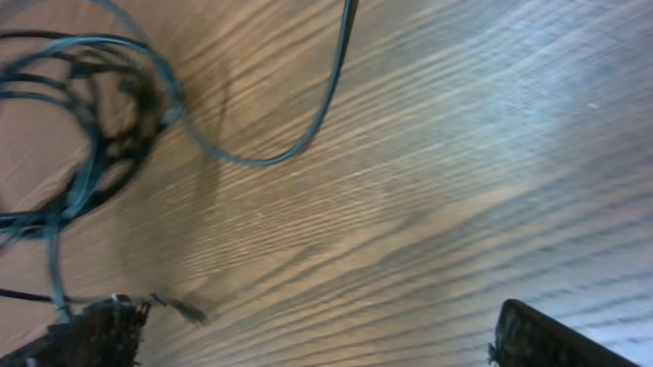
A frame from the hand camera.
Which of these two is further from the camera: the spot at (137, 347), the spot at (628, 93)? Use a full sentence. Between the spot at (137, 347) and the spot at (628, 93), the greater distance from the camera belongs to the spot at (628, 93).
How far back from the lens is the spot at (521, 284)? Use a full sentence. The distance between the lens and the spot at (521, 284) is 17.4 cm.
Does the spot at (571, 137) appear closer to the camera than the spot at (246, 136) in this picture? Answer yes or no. yes
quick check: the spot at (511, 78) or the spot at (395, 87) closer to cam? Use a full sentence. Looking at the spot at (511, 78) and the spot at (395, 87), the camera sits closer to the spot at (511, 78).
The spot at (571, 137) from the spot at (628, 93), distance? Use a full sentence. The spot at (571, 137) and the spot at (628, 93) are 2.5 cm apart.
